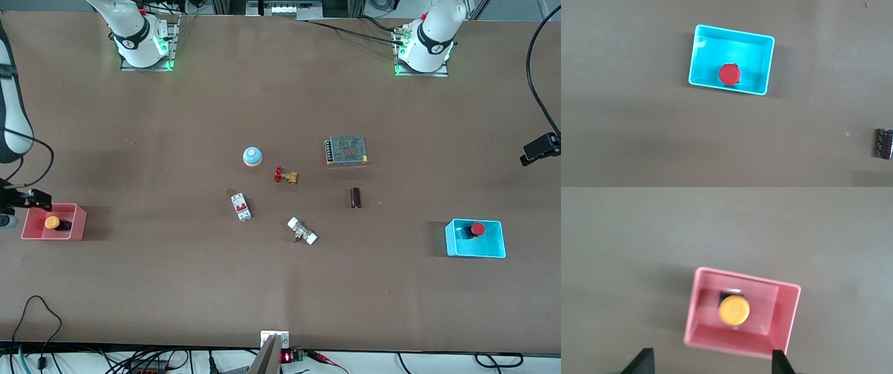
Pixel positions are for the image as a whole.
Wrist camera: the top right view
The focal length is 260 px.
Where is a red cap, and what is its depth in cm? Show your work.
Pixel: (730, 74)
Edge pixels: (718, 74), (740, 74)
Size in the image = 740 − 718 = 22 px
Physical size ≈ 3.8 cm
Depth = focal length × physical size / size in the image = 260 × 3.8 / 22 = 44.9 cm
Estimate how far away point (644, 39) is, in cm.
52.3
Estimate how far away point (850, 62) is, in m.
0.544
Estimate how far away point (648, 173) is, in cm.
55.0
